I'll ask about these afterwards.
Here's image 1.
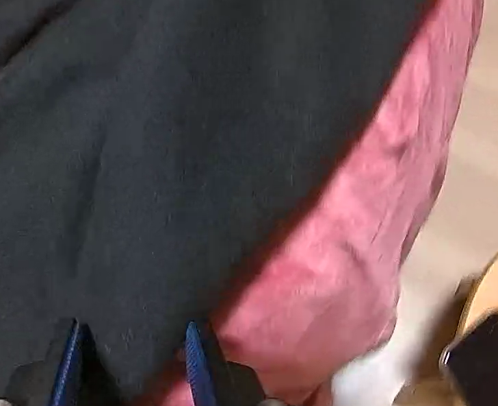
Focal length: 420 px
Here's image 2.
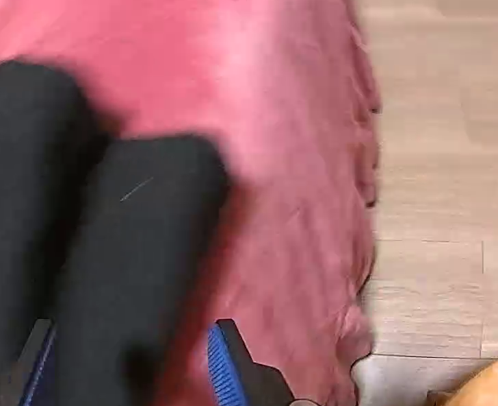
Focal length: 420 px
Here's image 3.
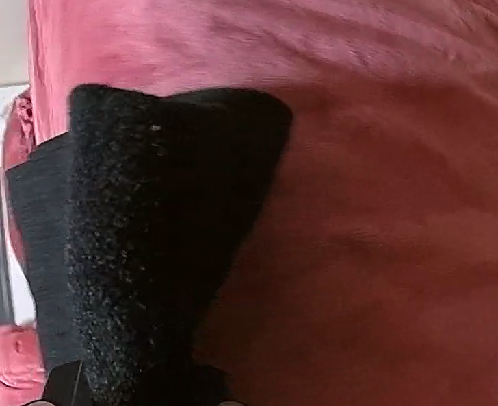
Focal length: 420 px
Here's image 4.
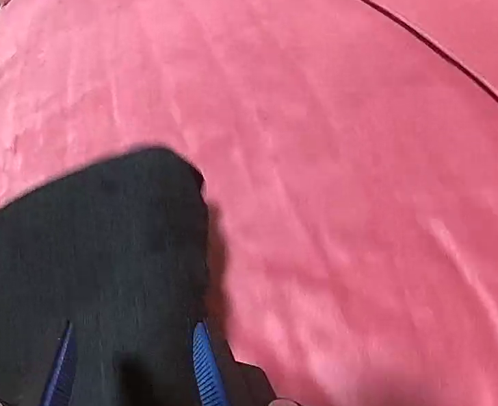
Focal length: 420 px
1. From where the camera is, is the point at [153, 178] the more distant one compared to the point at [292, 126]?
no
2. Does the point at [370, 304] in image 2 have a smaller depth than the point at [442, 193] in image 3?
no
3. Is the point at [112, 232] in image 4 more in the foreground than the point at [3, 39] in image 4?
yes
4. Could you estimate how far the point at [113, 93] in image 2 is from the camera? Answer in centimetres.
approx. 23.9cm
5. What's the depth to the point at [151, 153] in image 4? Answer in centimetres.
approx. 22.4cm
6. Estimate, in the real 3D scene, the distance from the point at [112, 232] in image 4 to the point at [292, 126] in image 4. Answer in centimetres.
approx. 13.5cm
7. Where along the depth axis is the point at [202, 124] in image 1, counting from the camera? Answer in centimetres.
approx. 13.8cm
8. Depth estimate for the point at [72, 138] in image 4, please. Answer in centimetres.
approx. 36.0cm
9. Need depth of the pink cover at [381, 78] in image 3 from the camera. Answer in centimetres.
approx. 18.0cm
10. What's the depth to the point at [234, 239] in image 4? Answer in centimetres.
approx. 24.4cm
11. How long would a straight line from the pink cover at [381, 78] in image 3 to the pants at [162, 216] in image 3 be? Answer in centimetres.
approx. 13.3cm
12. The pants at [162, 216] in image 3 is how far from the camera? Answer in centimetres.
approx. 9.2cm
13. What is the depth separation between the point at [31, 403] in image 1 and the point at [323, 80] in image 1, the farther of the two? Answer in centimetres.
approx. 7.6cm
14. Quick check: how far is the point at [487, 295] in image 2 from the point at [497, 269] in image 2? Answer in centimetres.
approx. 4.0cm
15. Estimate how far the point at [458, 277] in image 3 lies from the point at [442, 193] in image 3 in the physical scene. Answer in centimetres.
approx. 3.7cm
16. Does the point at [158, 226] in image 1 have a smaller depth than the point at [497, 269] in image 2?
yes
